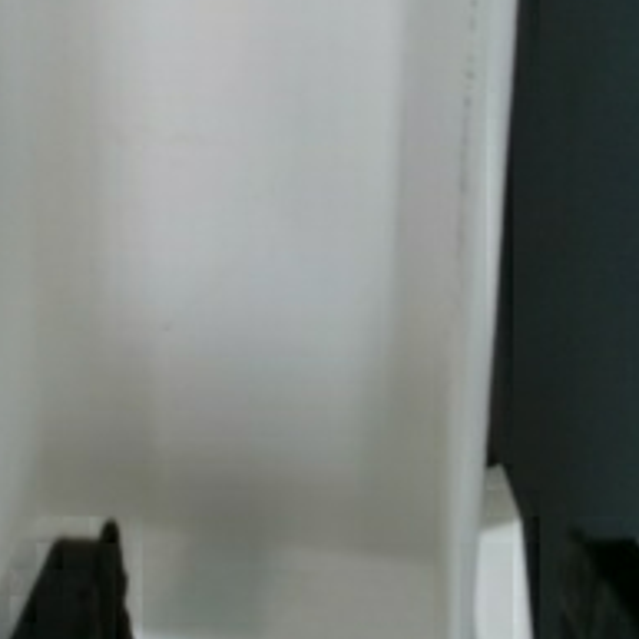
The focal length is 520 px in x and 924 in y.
[INFO] distance camera to the spot at column 557, row 91 (inches): 8.3
[INFO] camera-to-spot at column 624, row 193 distance (inches): 8.4
[INFO] est. distance the spot at column 488, row 200 to the spot at column 624, row 193 (inches): 2.1
[INFO] the spot at column 471, row 554 depth value (inches): 8.3
[INFO] estimated depth of the spot at column 494, row 41 (inches): 8.1
[INFO] depth to the spot at column 488, row 200 (inches): 8.5
[INFO] line length the spot at column 488, row 329 to the spot at column 557, row 91 (inches): 2.4
